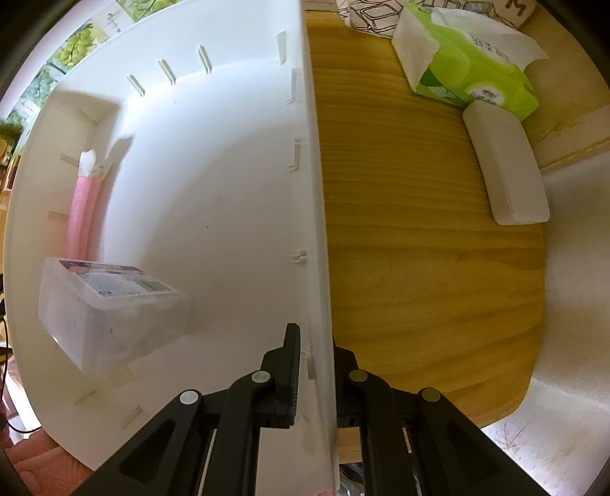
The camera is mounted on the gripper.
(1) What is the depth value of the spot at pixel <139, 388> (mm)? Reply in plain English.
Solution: From the lens, the spot at pixel <139, 388> is about 140 mm away.
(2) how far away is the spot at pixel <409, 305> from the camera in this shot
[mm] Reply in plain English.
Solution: The spot at pixel <409, 305> has a depth from the camera of 144 mm.
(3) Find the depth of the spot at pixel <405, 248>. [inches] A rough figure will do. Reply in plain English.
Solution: The camera sees the spot at pixel <405, 248> at a depth of 6 in.
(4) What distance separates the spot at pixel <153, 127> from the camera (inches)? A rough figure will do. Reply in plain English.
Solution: The depth of the spot at pixel <153, 127> is 6 in.
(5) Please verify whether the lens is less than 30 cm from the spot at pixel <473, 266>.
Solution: Yep.
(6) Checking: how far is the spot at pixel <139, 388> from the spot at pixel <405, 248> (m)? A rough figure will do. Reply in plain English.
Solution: A string stretched from the spot at pixel <139, 388> to the spot at pixel <405, 248> would measure 0.23 m.
